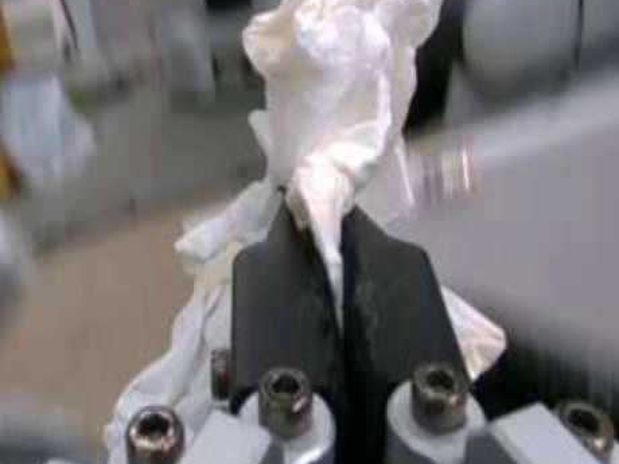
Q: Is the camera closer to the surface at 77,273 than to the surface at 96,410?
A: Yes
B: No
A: B
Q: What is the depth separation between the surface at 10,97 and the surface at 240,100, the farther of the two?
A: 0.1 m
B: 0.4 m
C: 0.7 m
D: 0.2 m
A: B
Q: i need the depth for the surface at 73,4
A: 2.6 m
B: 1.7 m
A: A
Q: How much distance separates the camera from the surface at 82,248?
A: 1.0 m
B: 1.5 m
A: B
